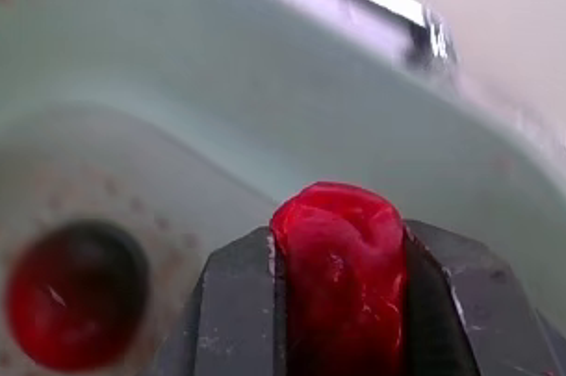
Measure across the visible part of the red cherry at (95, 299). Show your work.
Real size ~ 3.2 cm
Edge pixels: (10, 278), (142, 311)
Size in pixels = sqrt((142 - 10)**2 + (311 - 278)**2) = 136 px
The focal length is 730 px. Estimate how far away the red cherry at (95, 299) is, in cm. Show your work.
Depth = focal length * real size / size in pixels = 730 * 3.2 / 136 = 17.2 cm
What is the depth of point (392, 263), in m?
0.085
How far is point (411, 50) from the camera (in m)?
0.130
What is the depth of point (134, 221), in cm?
18.0
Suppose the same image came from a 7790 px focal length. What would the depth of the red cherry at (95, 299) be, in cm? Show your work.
Depth = focal length * real size / size in pixels = 7790 * 3.2 / 136 = 183.3 cm
